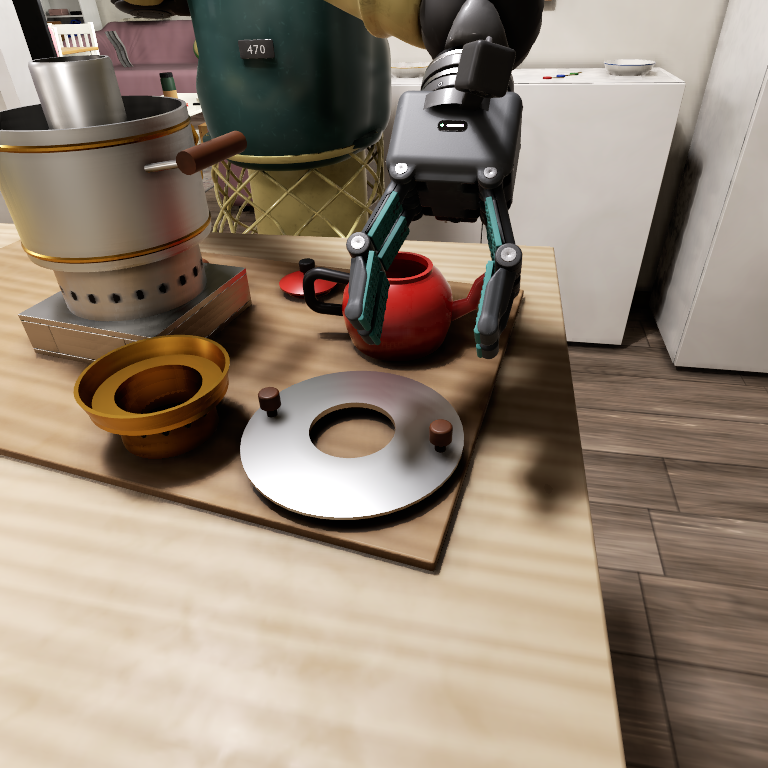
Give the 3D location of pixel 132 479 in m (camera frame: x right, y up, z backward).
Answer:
(-0.176, -0.067, -0.393)

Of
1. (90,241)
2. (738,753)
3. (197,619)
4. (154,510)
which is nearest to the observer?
(197,619)

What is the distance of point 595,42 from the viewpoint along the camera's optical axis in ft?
5.687

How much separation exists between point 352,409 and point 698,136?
6.067ft

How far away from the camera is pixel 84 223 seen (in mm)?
432

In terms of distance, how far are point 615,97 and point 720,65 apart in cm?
41.0

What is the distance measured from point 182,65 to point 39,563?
6.876 m

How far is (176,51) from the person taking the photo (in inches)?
240.24

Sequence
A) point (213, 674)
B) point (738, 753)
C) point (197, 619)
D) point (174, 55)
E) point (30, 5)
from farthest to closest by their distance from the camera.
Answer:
point (174, 55)
point (30, 5)
point (738, 753)
point (197, 619)
point (213, 674)

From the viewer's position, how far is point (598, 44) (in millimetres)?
1735

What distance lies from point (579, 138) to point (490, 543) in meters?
1.548

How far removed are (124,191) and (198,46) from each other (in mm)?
747

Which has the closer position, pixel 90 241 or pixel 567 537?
pixel 567 537

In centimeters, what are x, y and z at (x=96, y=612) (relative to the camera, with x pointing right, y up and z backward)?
(-16.3, -13.0, -31.9)

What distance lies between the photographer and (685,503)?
136.6 cm

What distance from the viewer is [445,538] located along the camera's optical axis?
35.4 centimetres

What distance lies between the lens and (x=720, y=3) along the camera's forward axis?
1.625 m

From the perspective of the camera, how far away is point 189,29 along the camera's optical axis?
5.989 m

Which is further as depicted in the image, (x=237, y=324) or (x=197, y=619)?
(x=237, y=324)

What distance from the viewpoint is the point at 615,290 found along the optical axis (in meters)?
1.819

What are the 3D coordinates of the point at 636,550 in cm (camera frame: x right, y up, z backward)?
(56.5, -37.3, -125.8)

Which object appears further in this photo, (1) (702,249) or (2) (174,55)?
(2) (174,55)

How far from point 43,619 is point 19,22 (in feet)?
8.731
